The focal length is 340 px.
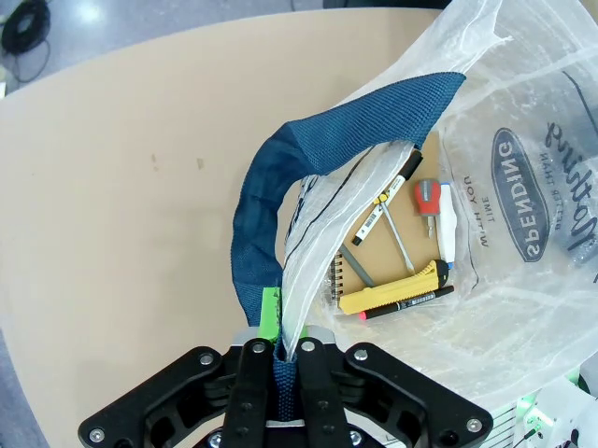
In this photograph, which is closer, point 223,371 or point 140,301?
point 223,371

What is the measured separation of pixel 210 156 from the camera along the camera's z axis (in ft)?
1.265

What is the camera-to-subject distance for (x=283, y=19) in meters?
0.393

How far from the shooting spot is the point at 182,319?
1.250ft

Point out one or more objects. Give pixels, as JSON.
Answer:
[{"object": "navy strap", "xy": [304, 146]}]

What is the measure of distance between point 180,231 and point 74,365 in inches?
9.81

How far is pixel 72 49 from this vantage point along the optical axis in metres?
0.964

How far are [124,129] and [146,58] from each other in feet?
0.334

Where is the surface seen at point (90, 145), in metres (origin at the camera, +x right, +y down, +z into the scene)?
(-0.269, -0.108, 0.370)

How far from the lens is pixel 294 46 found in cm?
39.5

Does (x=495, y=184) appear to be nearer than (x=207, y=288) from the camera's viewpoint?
Yes

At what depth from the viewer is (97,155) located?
0.371 metres

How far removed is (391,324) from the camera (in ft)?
1.194

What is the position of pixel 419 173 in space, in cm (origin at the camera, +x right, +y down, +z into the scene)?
(14.6, -6.8, 39.0)

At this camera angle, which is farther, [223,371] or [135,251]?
[135,251]

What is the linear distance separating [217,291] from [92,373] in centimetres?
21.9

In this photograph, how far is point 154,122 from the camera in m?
0.379

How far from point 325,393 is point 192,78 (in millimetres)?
403
